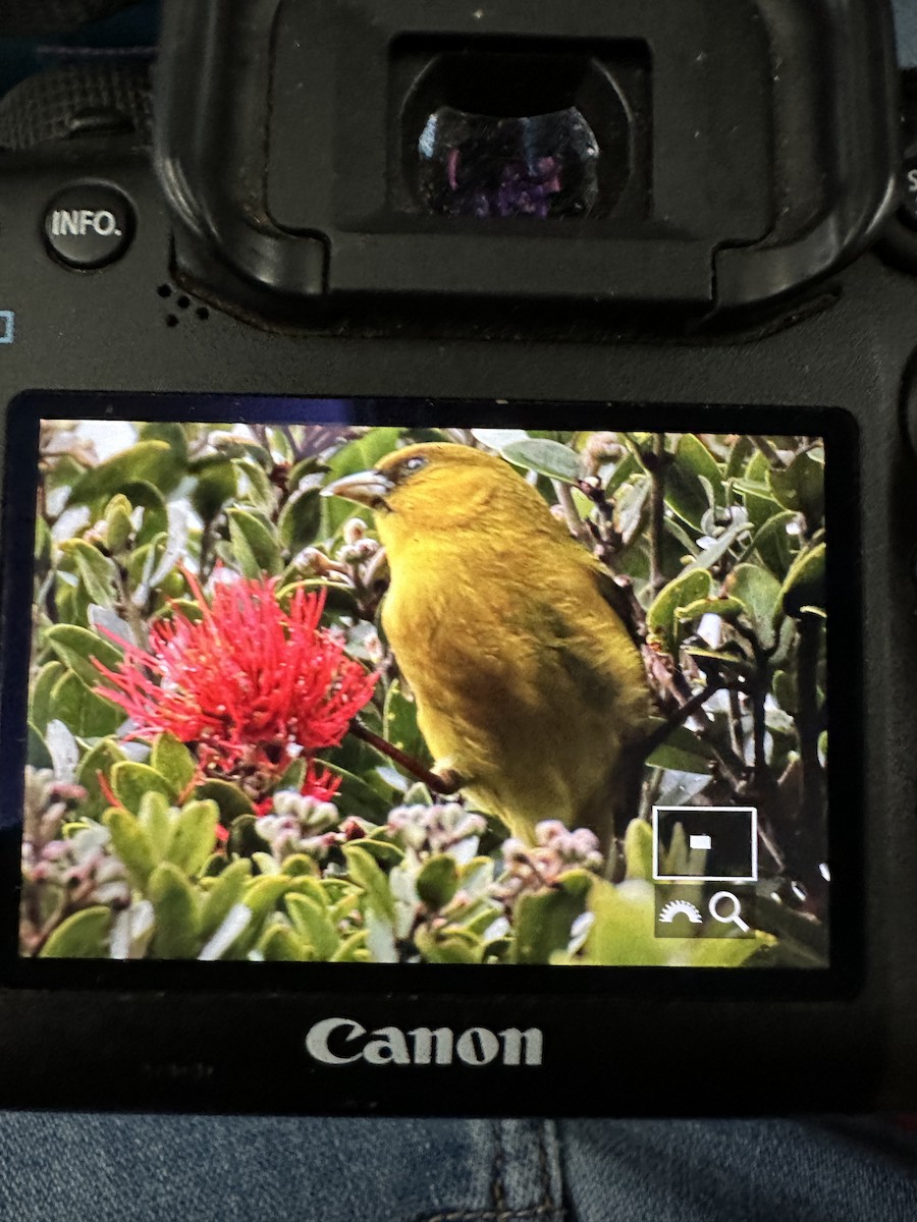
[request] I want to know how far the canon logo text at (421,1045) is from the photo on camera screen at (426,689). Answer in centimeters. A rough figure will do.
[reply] Somewhere around 3 cm.
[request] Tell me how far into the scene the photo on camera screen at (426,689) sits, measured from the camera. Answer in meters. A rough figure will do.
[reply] About 0.14 m from the camera.
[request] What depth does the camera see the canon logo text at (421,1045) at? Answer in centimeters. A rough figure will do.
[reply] Estimated at 14 cm.
